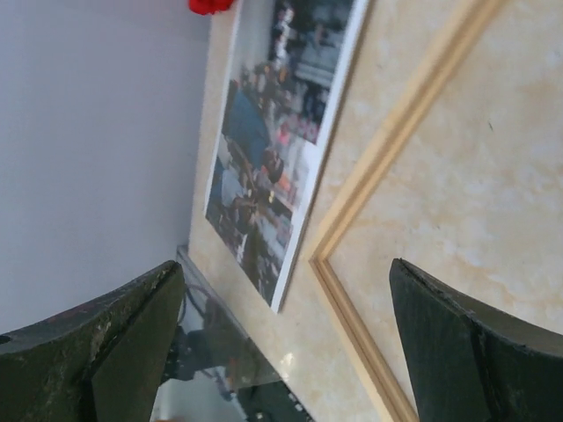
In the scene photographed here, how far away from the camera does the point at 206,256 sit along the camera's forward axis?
0.74 meters

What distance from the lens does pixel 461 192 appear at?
282 mm

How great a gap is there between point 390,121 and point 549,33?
122 mm

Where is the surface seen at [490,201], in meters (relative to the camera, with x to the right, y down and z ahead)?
(0.148, -0.007, 0.263)

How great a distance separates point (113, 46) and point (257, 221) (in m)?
0.43

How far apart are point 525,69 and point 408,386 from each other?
266 mm

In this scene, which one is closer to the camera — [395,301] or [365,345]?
[395,301]

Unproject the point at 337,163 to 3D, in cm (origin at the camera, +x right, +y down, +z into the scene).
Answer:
(6.0, -5.0, 40.3)

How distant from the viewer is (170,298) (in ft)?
0.43

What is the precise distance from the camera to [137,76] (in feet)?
2.36

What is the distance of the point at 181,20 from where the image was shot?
72.5 centimetres

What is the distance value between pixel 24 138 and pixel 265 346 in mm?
540

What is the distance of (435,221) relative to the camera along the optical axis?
301 millimetres

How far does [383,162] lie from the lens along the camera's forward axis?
0.34 metres

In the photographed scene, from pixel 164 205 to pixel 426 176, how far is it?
2.090ft

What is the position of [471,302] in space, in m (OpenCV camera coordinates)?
(0.050, 0.024, 0.097)

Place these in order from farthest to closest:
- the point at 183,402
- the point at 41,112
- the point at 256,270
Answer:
the point at 183,402
the point at 41,112
the point at 256,270

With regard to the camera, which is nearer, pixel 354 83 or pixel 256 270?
pixel 354 83

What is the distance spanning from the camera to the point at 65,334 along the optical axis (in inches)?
3.05

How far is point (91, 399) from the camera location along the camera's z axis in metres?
0.08

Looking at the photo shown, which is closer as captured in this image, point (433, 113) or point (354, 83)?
point (433, 113)

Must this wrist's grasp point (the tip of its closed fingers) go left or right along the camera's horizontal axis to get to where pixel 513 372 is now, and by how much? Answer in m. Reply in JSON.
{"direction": "right", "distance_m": 0.039}

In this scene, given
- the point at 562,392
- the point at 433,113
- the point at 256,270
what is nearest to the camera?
the point at 562,392

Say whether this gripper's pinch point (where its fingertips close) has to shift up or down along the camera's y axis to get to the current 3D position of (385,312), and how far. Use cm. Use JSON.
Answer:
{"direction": "down", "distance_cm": 7.3}

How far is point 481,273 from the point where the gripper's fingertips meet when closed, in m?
0.19

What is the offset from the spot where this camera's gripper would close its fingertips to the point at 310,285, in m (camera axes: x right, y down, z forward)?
(0.033, 0.066, 0.299)

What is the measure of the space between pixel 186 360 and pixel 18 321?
0.42 m
